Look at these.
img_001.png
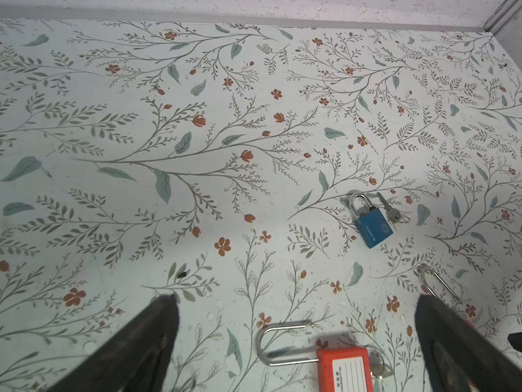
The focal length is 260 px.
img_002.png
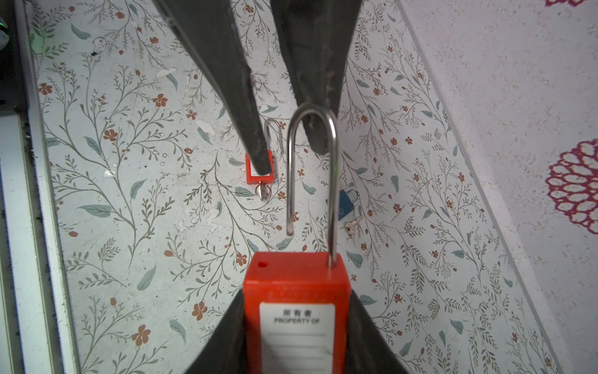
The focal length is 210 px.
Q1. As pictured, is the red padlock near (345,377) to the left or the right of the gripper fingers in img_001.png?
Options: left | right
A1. right

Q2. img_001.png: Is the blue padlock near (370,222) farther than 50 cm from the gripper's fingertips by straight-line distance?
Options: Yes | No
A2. No

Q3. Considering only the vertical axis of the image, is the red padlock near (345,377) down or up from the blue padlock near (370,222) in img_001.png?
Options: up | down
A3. down

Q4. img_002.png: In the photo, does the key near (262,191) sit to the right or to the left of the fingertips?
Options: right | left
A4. left

